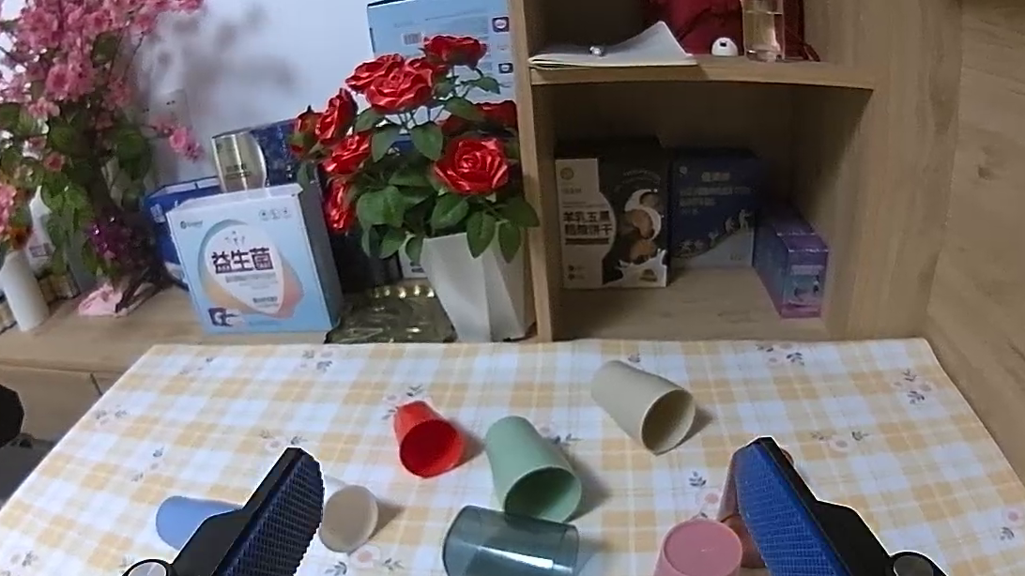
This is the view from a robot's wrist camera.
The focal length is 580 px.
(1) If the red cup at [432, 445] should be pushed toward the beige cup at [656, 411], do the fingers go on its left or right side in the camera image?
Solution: left
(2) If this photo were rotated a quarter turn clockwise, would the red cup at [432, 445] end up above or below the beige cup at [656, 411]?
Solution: above
